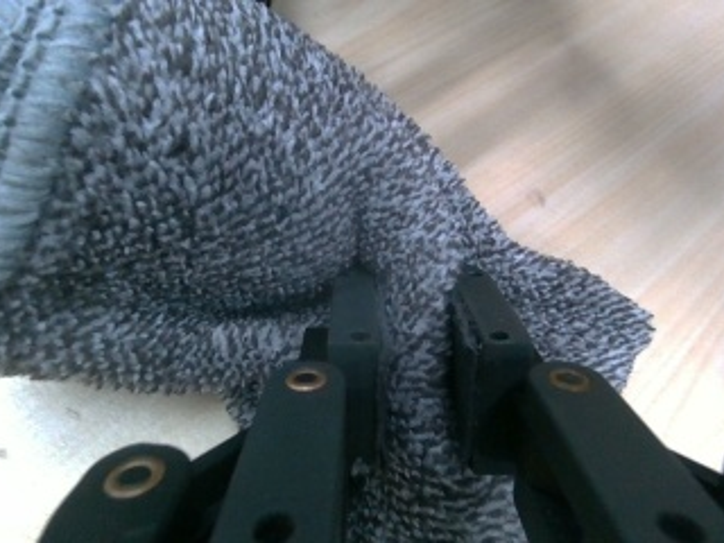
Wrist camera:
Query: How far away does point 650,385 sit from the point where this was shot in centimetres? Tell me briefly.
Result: Depth: 14.2cm.
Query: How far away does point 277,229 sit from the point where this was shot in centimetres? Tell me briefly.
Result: It's roughly 8.9cm from the lens.
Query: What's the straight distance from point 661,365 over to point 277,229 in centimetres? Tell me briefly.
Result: It comes to 12.4cm.
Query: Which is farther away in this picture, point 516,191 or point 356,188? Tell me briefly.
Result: Point 516,191, it's more distant.
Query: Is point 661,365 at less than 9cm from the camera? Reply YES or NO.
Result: NO
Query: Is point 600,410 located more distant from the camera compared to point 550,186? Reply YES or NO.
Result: NO
